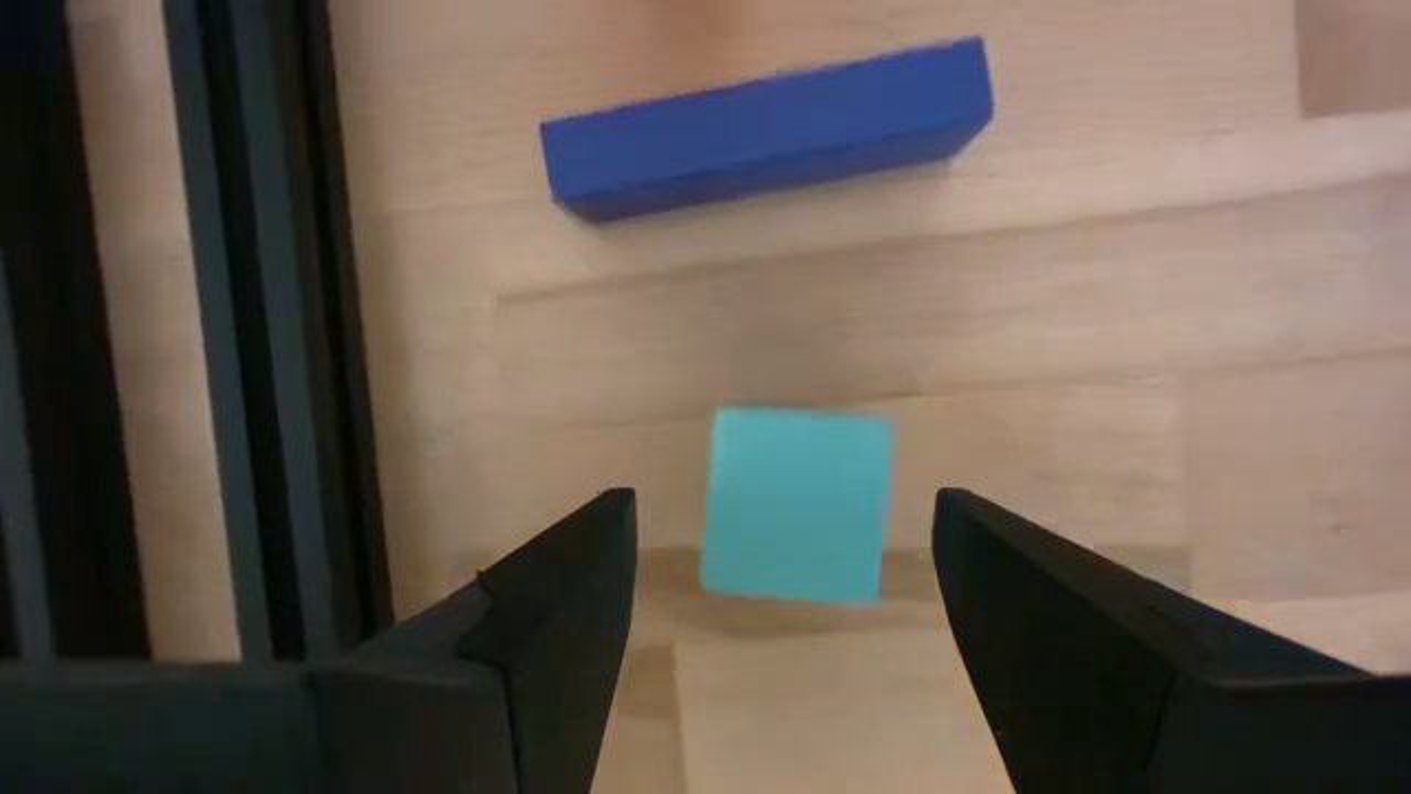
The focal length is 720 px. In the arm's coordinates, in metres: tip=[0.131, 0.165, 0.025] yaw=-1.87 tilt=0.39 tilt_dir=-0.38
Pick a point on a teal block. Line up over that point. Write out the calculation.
Teal block: pixel (799, 506)
Where the gripper would land: (772, 521)
Gap right in the image ~ 0.004 m
Gap up in the image ~ 0.002 m
Image right, in the arm's axes = (cos(yaw), sin(yaw)) = (cos(-1.87), sin(-1.87)) = (-0.295, -0.956)
Image up, in the arm's axes = (-sin(yaw), cos(yaw)) = (0.956, -0.295)
Move = gap right * image right + gap up * image up = 0.004 * (-0.295, -0.956) + 0.002 * (0.956, -0.295) = (0.001, -0.004) m
Goal = tip + move = (0.131, 0.165) + (0.001, -0.004) = (0.132, 0.161) m
Length of the move = sqrt(0.001**2 + (-0.004)**2) = 0.004 m
Lined up to begin with (within 0.02 m)? 0.004 < 0.02, so yes
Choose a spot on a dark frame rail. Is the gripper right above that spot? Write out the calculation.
Dark frame rail: pixel (261, 331)
Where the gripper would land: (772, 521)
Gap right in the image ~ -0.091 m
Gap up in the image ~ 0.033 m
Image right, in the arm's axes = (cos(yaw), sin(yaw)) = (cos(-1.87), sin(-1.87)) = (-0.295, -0.956)
Image up, in the arm's axes = (-sin(yaw), cos(yaw)) = (0.956, -0.295)
Move = gap right * image right + gap up * image up = -0.091 * (-0.295, -0.956) + 0.033 * (0.956, -0.295) = (0.058, 0.077) m
Goal = tip + move = (0.131, 0.165) + (0.058, 0.077) = (0.189, 0.242) m
Length of the move = sqrt(0.058**2 + 0.077**2) = 0.096 m
Lined up (within 0.02 m)? 0.096 >= 0.02, so no
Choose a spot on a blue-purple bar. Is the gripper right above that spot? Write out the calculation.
Blue-purple bar: pixel (768, 129)
Where the gripper would land: (772, 521)
Gap right in the image ~ 0.001 m
Gap up in the image ~ 0.066 m
Image right, in the arm's axes = (cos(yaw), sin(yaw)) = (cos(-1.87), sin(-1.87)) = (-0.295, -0.956)
Image up, in the arm's axes = (-sin(yaw), cos(yaw)) = (0.956, -0.295)
Move = gap right * image right + gap up * image up = 0.001 * (-0.295, -0.956) + 0.066 * (0.956, -0.295) = (0.063, -0.020) m
Goal = tip + move = (0.131, 0.165) + (0.063, -0.020) = (0.194, 0.145) m
Length of the move = sqrt(0.063**2 + (-0.020)**2) = 0.066 m
Lined up (within 0.02 m)? 0.066 >= 0.02, so no
